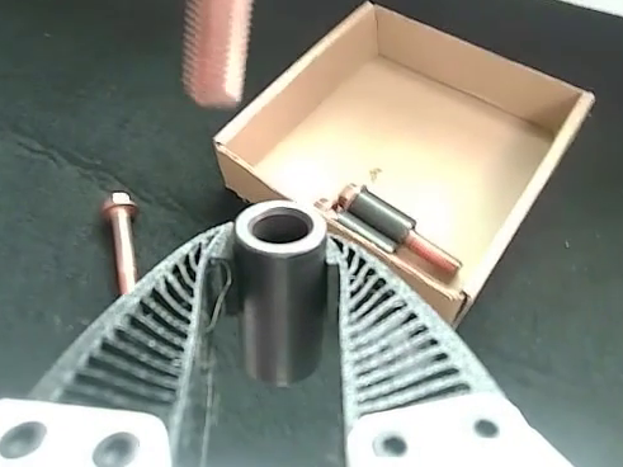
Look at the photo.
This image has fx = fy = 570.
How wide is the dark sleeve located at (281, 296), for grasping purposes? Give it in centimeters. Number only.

1.8

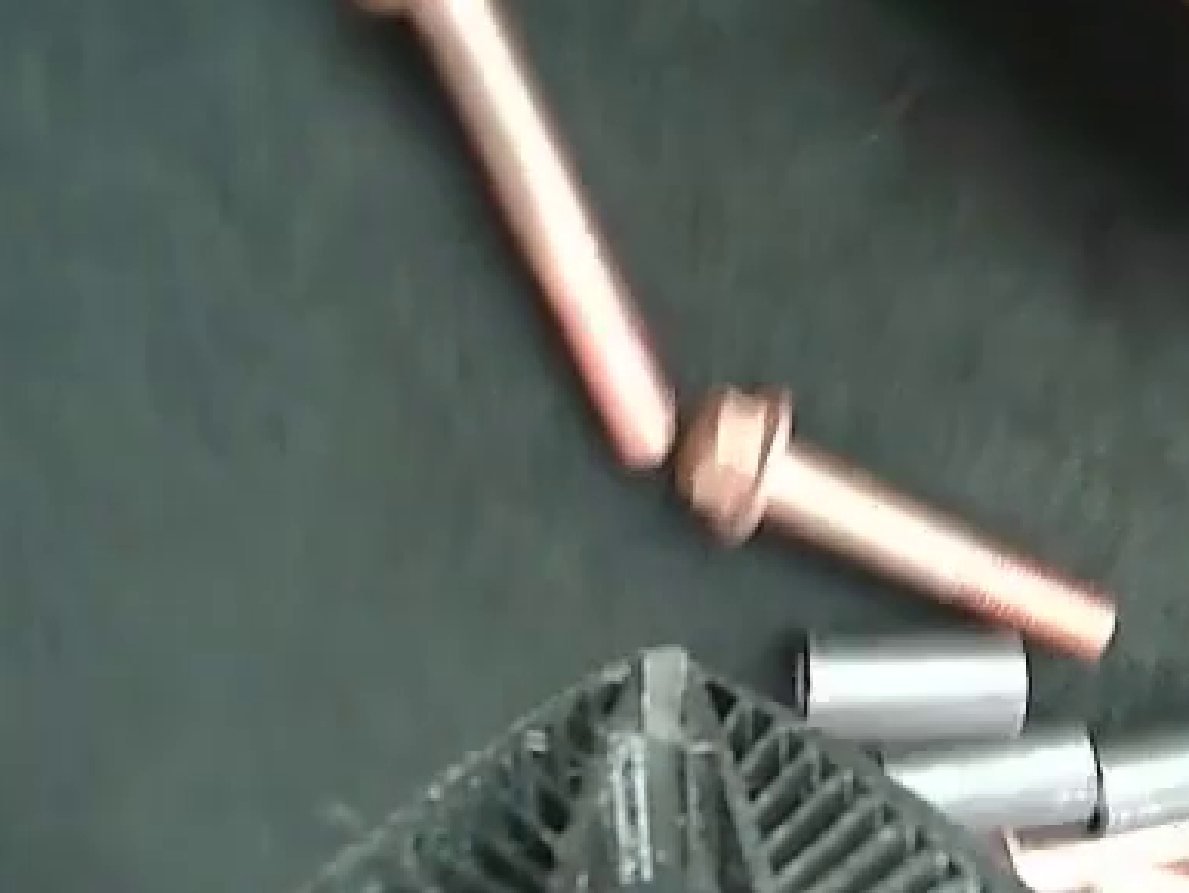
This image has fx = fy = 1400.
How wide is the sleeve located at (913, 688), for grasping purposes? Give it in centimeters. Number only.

1.6

